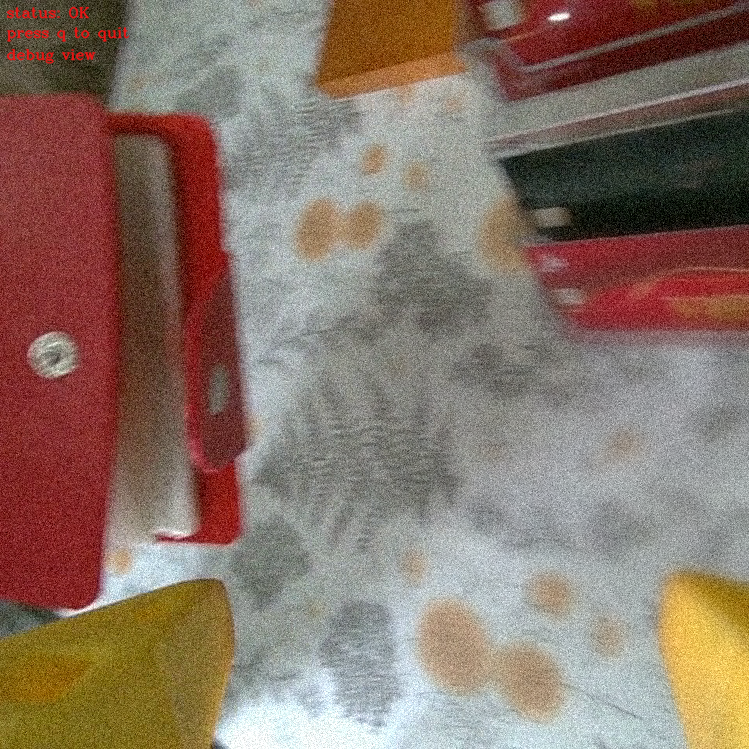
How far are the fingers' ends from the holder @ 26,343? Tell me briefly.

It measures 10.5 cm.

